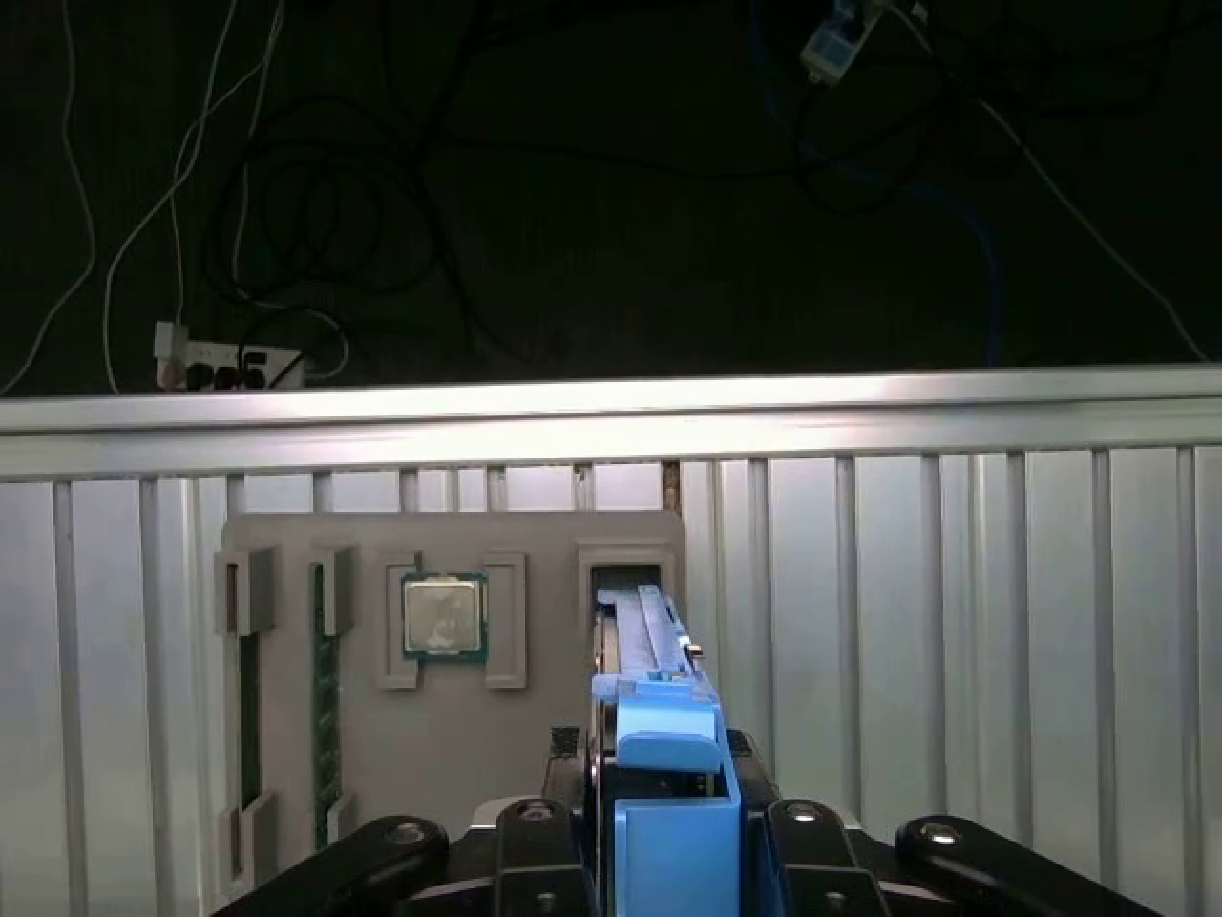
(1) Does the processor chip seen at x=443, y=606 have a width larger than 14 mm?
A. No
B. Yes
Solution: B.
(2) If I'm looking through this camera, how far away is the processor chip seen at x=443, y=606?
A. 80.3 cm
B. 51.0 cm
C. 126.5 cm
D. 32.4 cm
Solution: D.
